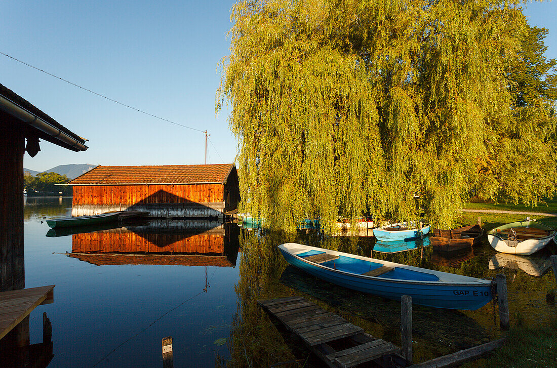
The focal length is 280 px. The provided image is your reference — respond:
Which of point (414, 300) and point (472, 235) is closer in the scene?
point (414, 300)

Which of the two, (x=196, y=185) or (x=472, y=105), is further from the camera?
(x=196, y=185)

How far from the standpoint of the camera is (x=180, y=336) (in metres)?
6.63

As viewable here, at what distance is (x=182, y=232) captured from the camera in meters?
22.0

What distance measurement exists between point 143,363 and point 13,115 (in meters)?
5.02

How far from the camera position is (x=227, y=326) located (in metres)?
7.05

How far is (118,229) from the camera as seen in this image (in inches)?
939

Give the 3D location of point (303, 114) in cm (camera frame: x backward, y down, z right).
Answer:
(-1121, -280, 99)

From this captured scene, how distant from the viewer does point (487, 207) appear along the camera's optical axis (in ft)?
88.3

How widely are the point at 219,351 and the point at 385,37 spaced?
12428 mm

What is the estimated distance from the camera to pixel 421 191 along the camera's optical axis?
11.8 metres

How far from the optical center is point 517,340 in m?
5.27

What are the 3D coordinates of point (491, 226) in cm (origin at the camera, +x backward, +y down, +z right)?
(-1972, 297, 1506)

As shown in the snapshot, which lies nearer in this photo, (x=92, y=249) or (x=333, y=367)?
(x=333, y=367)

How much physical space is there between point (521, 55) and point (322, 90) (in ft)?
66.0

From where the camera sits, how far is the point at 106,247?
16.6 metres

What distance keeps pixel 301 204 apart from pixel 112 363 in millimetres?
7751

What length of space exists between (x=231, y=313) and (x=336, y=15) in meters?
12.2

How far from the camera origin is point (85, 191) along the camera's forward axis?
3031 centimetres

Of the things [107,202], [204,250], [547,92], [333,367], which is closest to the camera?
[333,367]

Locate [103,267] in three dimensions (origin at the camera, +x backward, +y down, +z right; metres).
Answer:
(-12.51, 3.72, -7.83)

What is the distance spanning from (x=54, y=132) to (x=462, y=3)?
1520 cm

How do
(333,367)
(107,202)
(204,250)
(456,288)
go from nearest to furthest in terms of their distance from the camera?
(333,367) < (456,288) < (204,250) < (107,202)
